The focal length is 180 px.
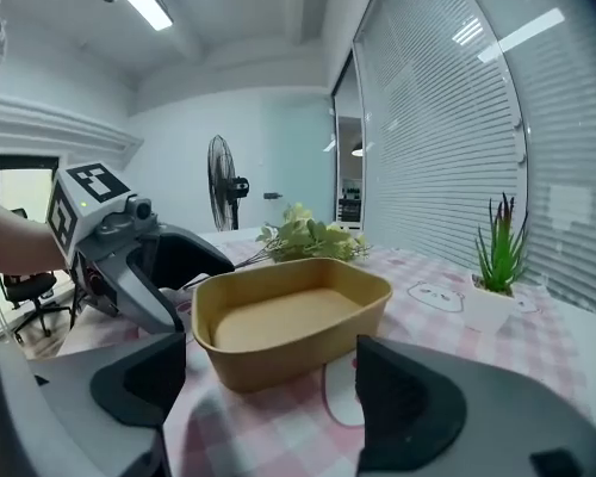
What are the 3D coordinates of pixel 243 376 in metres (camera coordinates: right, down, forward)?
(-0.031, 0.086, 0.090)

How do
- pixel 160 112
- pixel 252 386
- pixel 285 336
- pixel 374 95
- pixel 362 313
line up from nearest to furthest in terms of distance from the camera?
pixel 252 386, pixel 362 313, pixel 285 336, pixel 374 95, pixel 160 112

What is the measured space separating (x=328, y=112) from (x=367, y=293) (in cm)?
255.6

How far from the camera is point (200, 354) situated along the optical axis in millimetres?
119

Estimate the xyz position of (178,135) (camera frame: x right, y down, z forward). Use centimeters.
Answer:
(-162.3, -150.3, 201.1)

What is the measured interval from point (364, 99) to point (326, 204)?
1.301 metres

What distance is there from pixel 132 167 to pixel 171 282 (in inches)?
127.90

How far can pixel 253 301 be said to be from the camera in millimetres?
195

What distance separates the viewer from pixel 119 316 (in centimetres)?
14.1

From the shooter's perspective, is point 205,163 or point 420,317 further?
point 205,163

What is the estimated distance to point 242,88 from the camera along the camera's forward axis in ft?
6.453

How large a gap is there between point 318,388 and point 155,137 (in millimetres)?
3239

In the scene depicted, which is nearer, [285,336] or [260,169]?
[285,336]

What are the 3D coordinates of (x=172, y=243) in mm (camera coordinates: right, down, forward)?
(-140, 5, 171)

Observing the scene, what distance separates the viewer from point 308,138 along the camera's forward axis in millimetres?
2149

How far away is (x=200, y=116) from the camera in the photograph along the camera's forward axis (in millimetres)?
1991

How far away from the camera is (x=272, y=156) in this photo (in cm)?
216.6

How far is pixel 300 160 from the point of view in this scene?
2198 mm

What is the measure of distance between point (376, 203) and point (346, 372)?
1.277 m

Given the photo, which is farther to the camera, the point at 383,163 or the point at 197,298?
the point at 383,163

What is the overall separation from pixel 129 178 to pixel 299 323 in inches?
134.63

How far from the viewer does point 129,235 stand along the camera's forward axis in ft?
0.406

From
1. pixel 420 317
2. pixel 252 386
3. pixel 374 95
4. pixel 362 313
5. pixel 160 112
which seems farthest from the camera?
pixel 160 112
